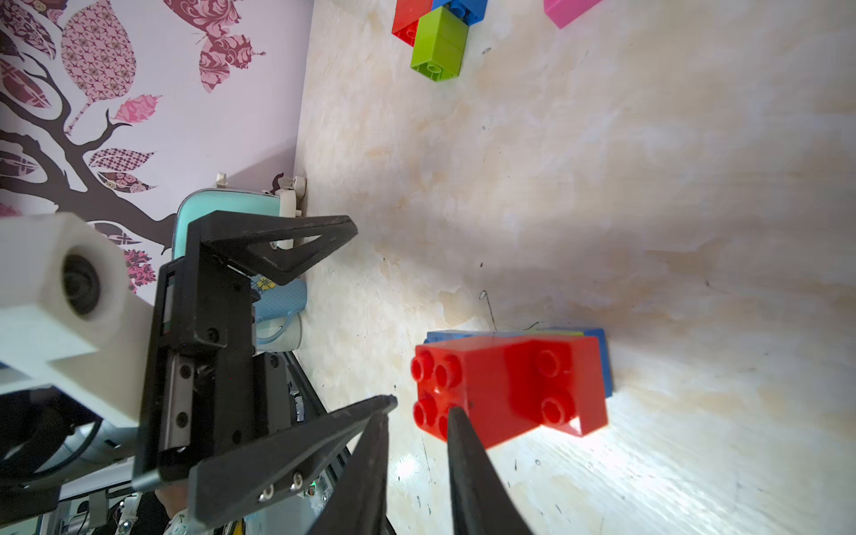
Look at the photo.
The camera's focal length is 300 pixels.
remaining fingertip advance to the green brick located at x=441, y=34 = 23.0 centimeters
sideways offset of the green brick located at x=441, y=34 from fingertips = right 1.7 centimeters
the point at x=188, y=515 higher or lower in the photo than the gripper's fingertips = lower
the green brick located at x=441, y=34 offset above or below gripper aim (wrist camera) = up 13.0 centimeters
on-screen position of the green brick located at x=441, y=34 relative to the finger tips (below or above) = above
